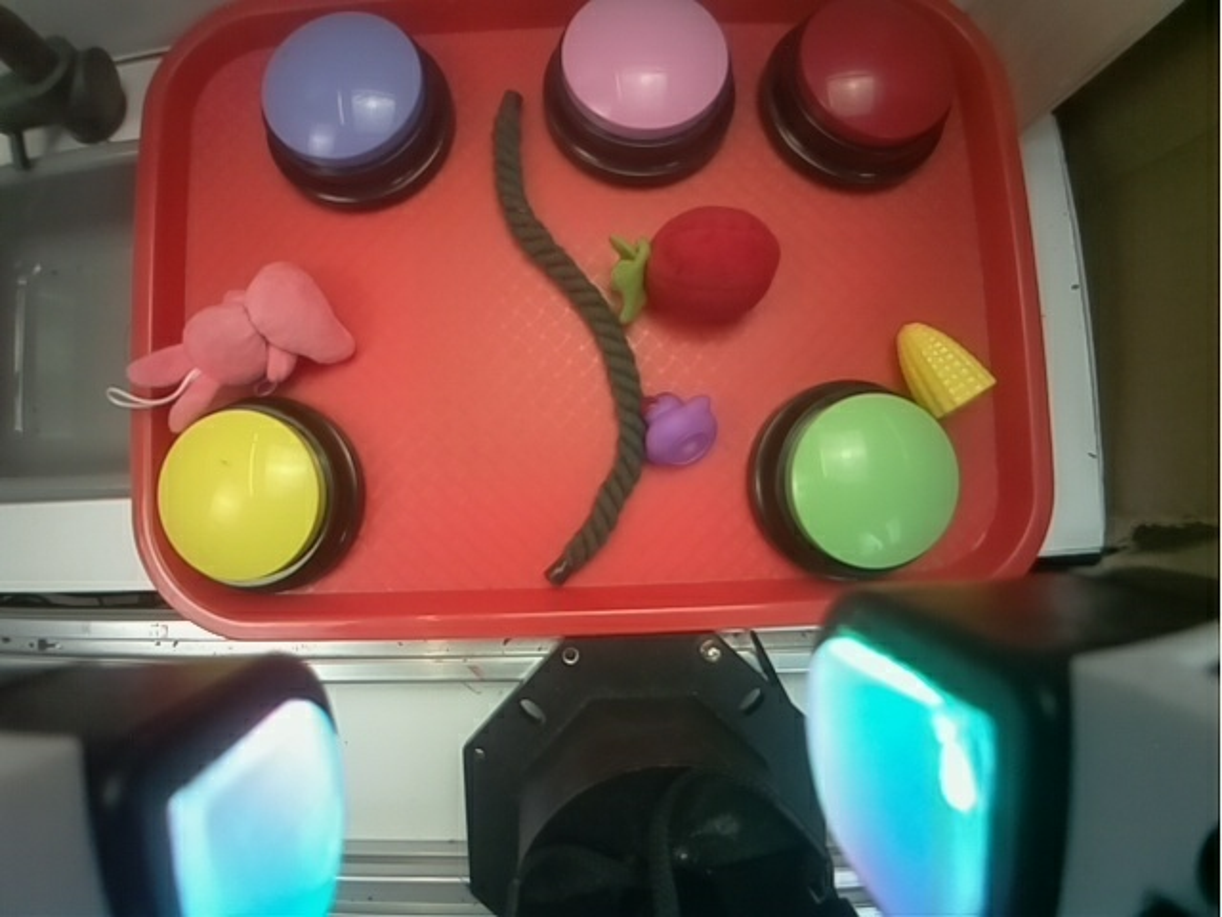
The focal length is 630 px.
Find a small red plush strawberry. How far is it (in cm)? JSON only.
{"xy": [711, 264], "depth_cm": 24.4}
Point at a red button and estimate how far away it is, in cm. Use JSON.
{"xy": [875, 73], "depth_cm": 25.6}
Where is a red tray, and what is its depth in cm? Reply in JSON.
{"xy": [459, 383], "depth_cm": 28.5}
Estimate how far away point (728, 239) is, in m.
0.243
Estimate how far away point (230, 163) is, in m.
0.288
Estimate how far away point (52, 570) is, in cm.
28.1
